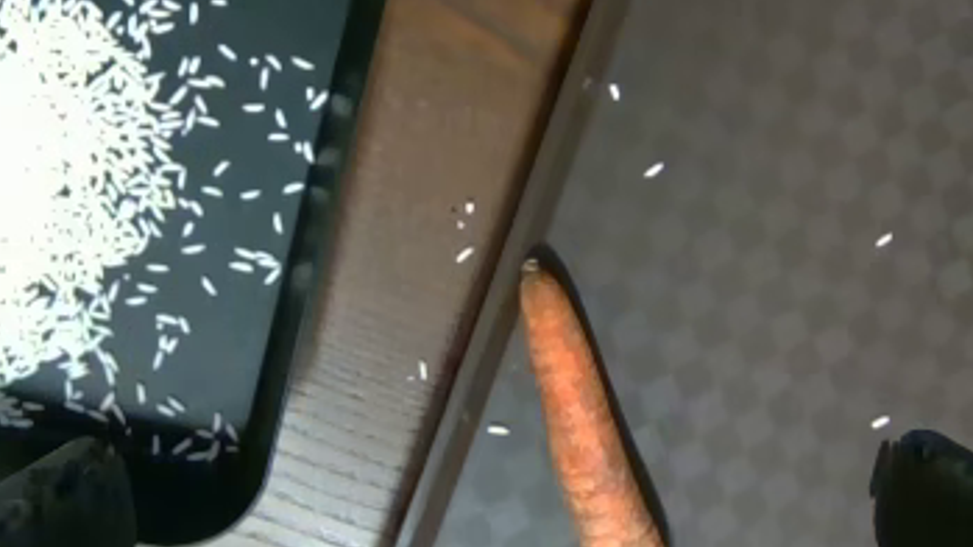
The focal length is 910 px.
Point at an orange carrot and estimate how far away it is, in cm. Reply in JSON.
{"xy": [617, 528], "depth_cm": 27.9}
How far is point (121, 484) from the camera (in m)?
0.09
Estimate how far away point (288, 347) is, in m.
0.28
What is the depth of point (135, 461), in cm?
27.5
